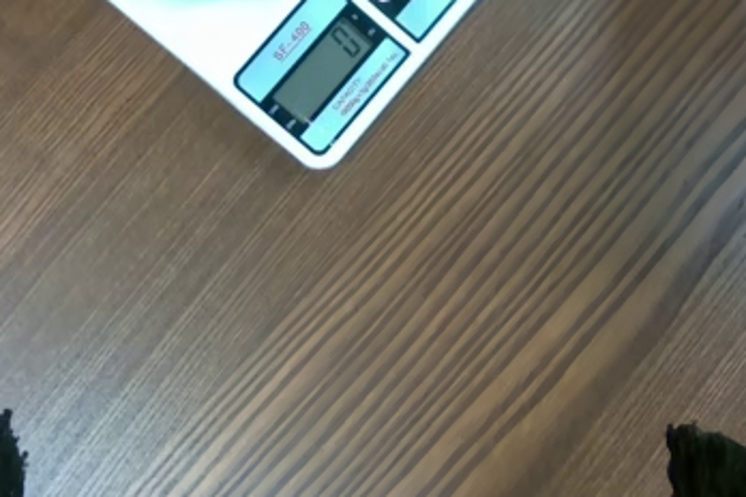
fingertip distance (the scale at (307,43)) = 10.2 in.
